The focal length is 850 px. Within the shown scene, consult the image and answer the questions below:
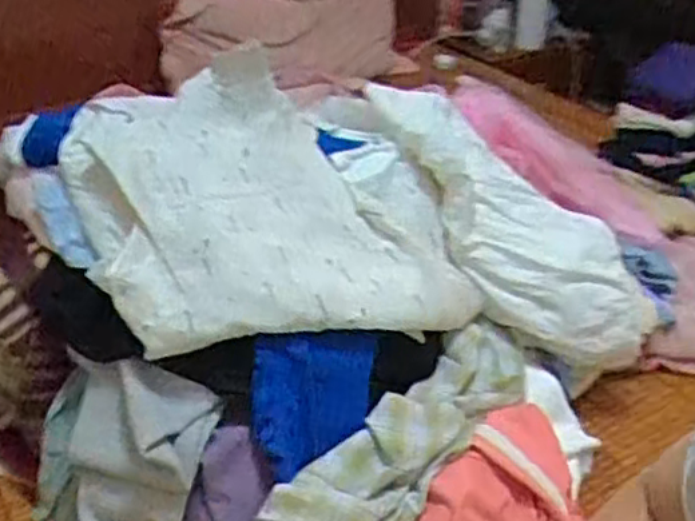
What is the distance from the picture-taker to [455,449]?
3.434 feet

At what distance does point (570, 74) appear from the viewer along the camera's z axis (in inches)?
109.99

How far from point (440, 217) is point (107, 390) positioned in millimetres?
526

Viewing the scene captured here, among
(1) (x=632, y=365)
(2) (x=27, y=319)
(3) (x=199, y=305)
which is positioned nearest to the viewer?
(3) (x=199, y=305)

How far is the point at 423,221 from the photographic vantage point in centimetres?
121.3

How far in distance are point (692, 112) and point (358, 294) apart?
0.989 meters

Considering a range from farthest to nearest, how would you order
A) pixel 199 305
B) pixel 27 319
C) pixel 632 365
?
pixel 632 365
pixel 27 319
pixel 199 305

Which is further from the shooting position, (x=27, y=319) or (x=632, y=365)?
(x=632, y=365)

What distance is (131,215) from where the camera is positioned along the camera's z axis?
1037 millimetres

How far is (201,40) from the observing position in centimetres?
213.3

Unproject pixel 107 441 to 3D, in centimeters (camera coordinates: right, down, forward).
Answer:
(-28.9, 21.8, 101.6)

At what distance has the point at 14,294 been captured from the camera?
1.120 m

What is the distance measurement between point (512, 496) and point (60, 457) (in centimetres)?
55.8

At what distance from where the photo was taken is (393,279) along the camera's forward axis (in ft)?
3.612

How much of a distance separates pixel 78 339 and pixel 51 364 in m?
0.058

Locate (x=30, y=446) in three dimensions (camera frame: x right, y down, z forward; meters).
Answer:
(-0.436, 0.256, 1.155)

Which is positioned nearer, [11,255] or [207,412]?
[207,412]

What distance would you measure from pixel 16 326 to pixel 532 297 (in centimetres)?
69.9

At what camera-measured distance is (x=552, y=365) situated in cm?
125.0

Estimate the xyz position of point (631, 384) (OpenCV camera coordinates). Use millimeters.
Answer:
(438, 191, 1328)

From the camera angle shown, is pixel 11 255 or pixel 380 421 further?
pixel 11 255

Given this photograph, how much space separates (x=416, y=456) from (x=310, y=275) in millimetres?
253

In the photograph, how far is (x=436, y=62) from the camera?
2.297 meters
